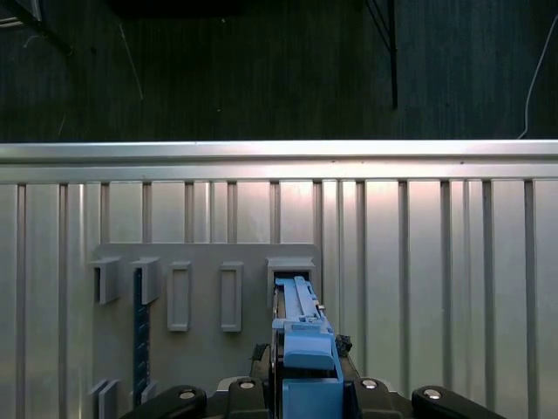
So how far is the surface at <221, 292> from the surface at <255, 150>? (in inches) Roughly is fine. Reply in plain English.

Between the surface at <221, 292> and the surface at <255, 150>, the distance is 5in.

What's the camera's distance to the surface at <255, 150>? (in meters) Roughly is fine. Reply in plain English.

The estimated depth of the surface at <255, 150> from the camera is 0.32m.

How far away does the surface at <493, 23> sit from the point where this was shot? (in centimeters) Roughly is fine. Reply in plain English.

The surface at <493, 23> appears at a camera distance of 115cm.

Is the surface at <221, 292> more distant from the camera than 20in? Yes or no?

no

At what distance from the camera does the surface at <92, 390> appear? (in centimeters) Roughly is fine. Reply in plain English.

The range from the camera to the surface at <92, 390> is 29cm.

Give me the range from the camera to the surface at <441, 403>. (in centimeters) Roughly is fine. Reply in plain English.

In camera coordinates, the surface at <441, 403> has a depth of 10cm.

